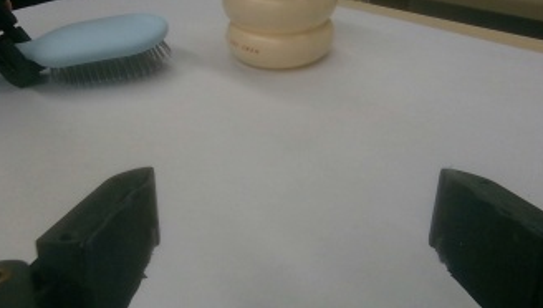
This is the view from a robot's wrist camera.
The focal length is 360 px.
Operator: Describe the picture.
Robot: Two dark gripper fingers frame a white surface, with a light blue brush and a cream, ringed object towards the back.
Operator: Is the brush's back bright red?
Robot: No, it's light blue.
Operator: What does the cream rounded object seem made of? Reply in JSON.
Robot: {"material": "plastic"}
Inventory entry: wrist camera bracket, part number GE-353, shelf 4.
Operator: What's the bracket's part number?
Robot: The part number is GE-353.
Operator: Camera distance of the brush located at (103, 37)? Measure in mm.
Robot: From where the picture was taken, the brush located at (103, 37) is about 304 mm away.
